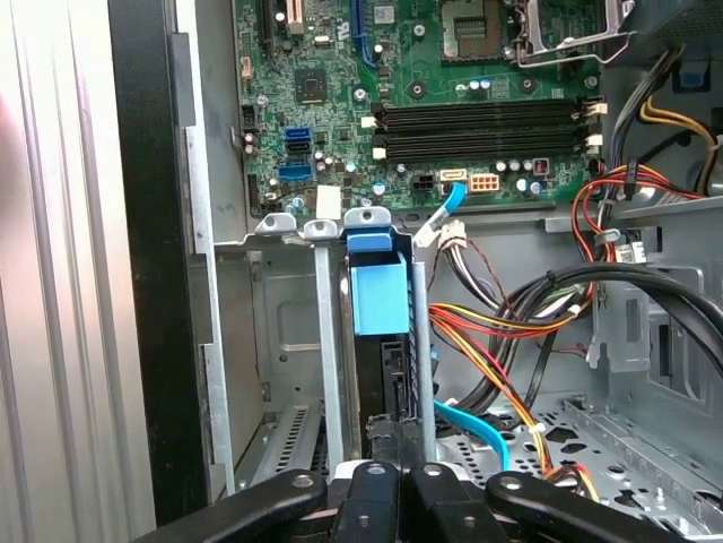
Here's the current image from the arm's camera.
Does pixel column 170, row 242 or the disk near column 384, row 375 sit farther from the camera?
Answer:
the disk near column 384, row 375
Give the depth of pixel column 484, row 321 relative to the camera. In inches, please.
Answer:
approximately 10.2 in
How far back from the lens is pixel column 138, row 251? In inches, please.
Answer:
approximately 6.0 in
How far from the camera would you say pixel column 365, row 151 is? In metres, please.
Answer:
approximately 0.310 m
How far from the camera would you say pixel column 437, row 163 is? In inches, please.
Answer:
approximately 12.3 in
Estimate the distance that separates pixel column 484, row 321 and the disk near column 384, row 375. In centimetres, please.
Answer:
approximately 10.3 cm
